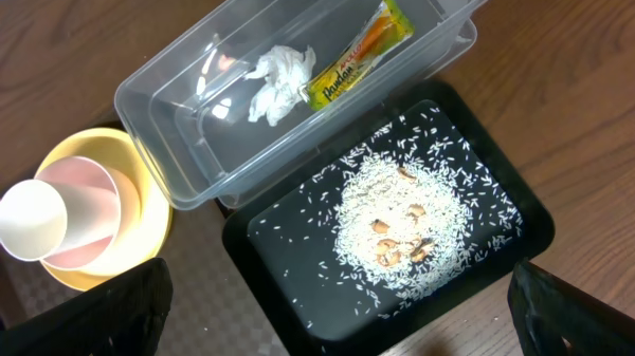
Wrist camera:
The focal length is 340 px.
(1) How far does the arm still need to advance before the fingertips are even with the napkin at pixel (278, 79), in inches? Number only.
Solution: 11.1
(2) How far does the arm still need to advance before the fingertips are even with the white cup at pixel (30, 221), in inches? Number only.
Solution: 8.2
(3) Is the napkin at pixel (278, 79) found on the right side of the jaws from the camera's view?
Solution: nope
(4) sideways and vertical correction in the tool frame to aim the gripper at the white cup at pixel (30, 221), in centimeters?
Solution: left: 30.4; down: 12.0
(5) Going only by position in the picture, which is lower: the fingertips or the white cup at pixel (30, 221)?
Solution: the fingertips
